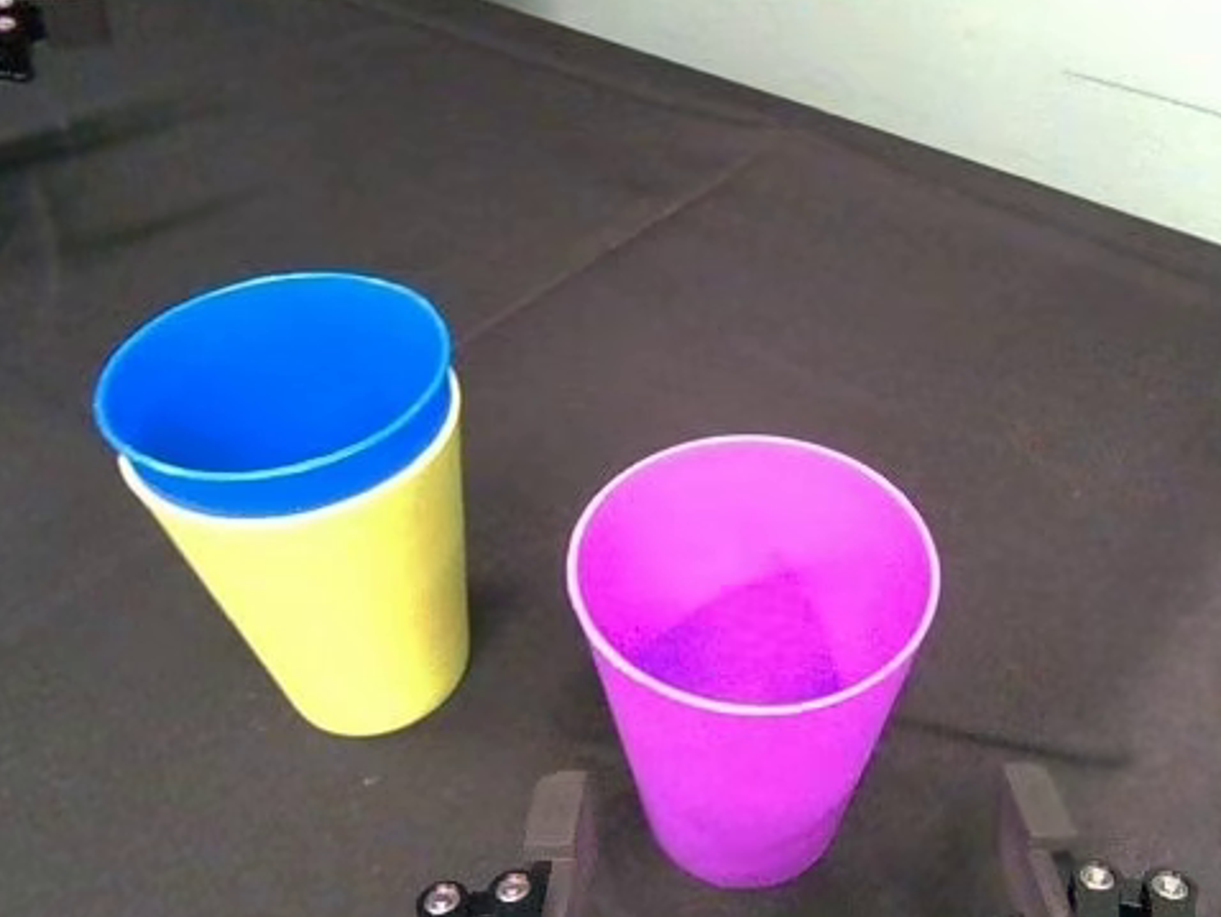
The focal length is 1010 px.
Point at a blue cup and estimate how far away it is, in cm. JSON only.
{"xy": [277, 376], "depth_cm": 22.2}
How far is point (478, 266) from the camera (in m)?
0.395
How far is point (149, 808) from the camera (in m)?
0.225
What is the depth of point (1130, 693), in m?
0.258
